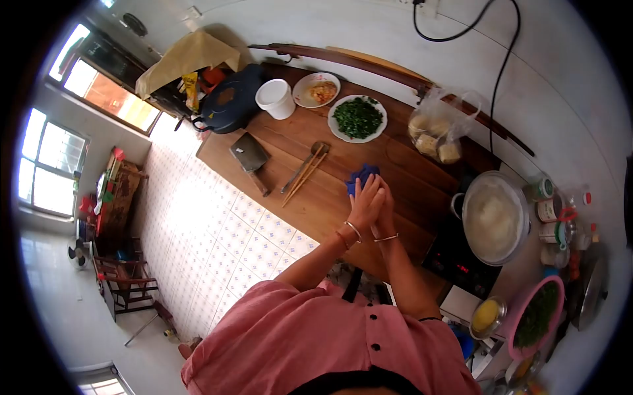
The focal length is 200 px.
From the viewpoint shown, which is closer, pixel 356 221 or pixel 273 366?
pixel 273 366

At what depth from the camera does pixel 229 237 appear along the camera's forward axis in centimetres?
158.7

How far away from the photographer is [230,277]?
1543 mm

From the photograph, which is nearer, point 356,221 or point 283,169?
point 356,221

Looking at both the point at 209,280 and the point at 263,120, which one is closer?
the point at 263,120

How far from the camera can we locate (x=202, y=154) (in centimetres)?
81.4

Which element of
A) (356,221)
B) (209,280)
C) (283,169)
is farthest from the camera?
(209,280)

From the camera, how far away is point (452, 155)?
1.888 feet

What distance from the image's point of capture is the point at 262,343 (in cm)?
18.1

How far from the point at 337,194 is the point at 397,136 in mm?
294

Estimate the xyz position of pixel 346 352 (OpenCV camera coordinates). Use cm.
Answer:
(1.9, 18.1, 19.5)

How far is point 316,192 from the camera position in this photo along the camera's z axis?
67.0 cm

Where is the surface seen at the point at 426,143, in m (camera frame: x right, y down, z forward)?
(0.306, -0.189, 0.586)

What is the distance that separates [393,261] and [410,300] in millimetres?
94

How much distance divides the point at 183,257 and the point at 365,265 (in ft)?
6.589

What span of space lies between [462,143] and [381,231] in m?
0.460

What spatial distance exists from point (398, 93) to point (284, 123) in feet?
1.475

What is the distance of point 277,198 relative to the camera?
69.2 cm

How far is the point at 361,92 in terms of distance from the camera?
2.297 ft

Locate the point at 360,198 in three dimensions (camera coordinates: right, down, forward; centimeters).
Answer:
(6.4, -0.9, 43.5)

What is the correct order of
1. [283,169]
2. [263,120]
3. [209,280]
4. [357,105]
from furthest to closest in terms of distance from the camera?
[209,280]
[263,120]
[283,169]
[357,105]

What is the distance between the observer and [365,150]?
0.661 m

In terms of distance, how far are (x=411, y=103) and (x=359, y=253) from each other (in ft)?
1.808
